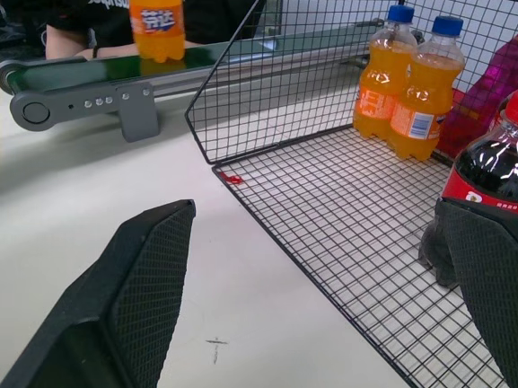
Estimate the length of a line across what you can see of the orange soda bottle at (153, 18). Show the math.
Actual size: about 6.5 cm
Opposite edges: (131, 20), (184, 17)
Apparent size = sqrt((184 - 131)^2 + (20 - 17)^2) = 53 px
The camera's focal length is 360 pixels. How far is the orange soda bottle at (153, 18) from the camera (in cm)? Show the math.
Depth = focal length * actual size / apparent size = 360 * 6.5 / 53 = 44.2 cm
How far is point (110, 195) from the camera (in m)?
0.35
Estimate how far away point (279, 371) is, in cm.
22.4
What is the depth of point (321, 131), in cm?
47.8
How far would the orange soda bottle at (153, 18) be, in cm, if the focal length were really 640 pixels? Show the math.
Depth = focal length * actual size / apparent size = 640 * 6.5 / 53 = 78.5 cm
